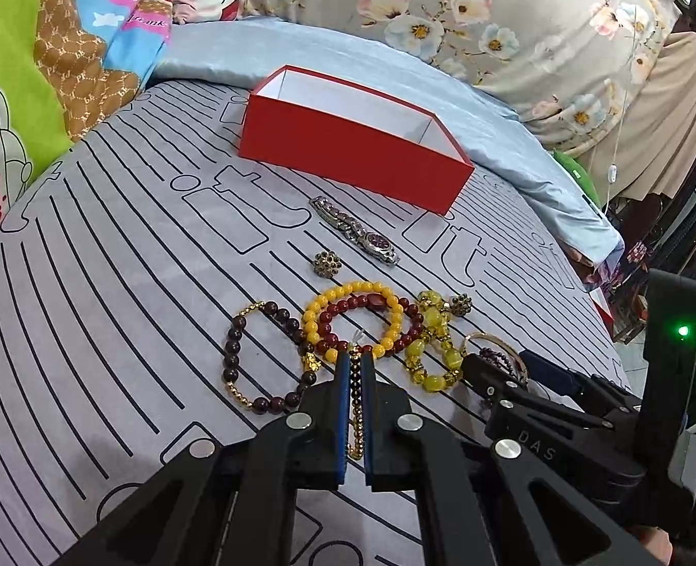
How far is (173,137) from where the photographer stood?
259mm

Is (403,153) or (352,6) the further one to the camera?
(352,6)

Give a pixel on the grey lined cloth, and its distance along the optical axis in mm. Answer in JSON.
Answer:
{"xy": [99, 304], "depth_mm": 139}

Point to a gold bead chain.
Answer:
[358,445]

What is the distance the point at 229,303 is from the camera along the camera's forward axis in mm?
175

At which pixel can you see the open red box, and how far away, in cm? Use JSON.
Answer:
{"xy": [355, 160], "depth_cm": 28.2}

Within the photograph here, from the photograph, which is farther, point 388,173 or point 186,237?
point 388,173

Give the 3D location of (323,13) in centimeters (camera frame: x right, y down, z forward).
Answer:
(-9.8, -99.2, 84.2)

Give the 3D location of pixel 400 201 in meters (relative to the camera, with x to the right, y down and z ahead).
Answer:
(0.054, -0.084, 0.315)

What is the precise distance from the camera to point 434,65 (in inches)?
40.19

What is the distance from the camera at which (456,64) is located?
99.8 cm

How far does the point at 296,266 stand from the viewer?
21.1 centimetres

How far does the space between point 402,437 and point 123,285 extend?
0.172m

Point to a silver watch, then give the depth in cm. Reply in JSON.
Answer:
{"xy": [360, 232], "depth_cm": 25.2}

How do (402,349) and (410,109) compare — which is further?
(410,109)

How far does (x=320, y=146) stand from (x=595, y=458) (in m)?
0.299

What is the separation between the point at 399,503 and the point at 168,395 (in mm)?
127

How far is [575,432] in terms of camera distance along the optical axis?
0.102 metres

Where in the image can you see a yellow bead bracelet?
(350,288)

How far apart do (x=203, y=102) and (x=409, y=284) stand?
0.348m

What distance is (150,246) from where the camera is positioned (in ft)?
0.577

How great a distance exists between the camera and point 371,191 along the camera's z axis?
307mm
